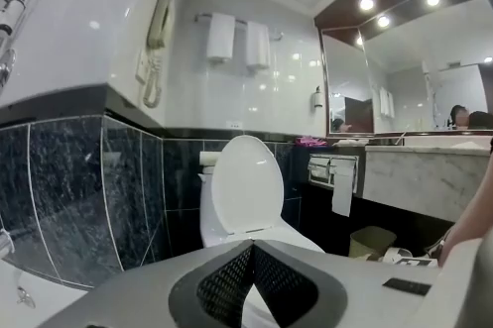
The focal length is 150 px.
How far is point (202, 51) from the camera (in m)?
0.758
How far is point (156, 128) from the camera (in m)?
0.602
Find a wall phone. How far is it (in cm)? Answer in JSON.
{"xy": [151, 55], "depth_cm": 37.1}
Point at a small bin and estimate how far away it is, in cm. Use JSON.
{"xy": [371, 241], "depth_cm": 75.1}
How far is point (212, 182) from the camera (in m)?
0.619
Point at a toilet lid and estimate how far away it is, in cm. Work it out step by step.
Location: (248, 188)
Endpoints: (211, 189), (281, 176)
Size in the image = sqrt((281 - 211)^2 + (189 - 176)^2) = 71 px
Physical size: about 34.3 cm
Distance from the camera = focal length * physical size / size in the image = 150 * 34.3 / 71 = 72.5 cm
